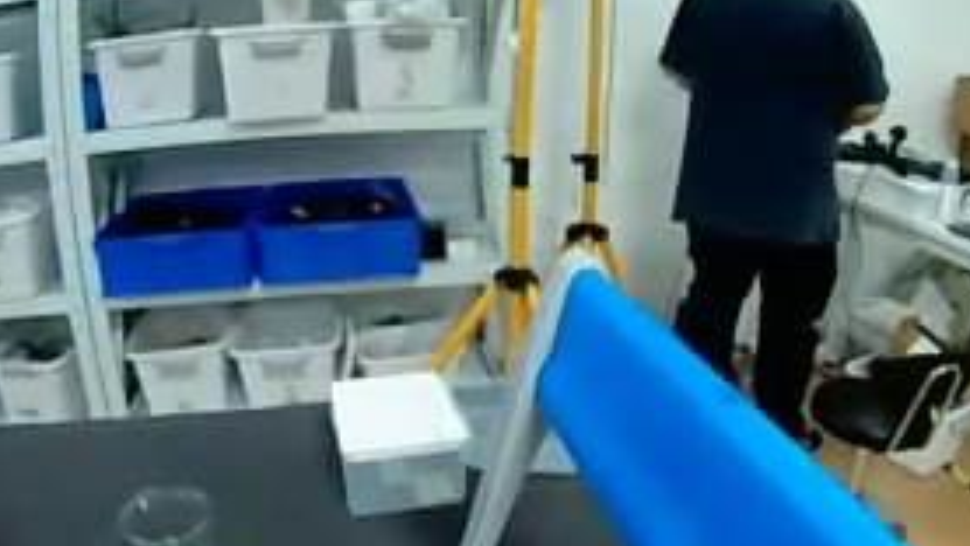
Need depth of the white box @ (397, 425) from the camera.
The depth is 60.9 centimeters.
Determine whether the white box @ (397, 425) is wider than 6.1 centimeters. (yes/no)
yes
